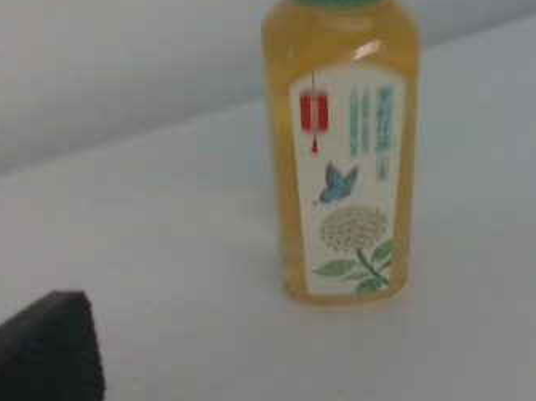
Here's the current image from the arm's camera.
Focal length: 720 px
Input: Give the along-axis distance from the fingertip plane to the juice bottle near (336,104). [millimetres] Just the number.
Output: 161
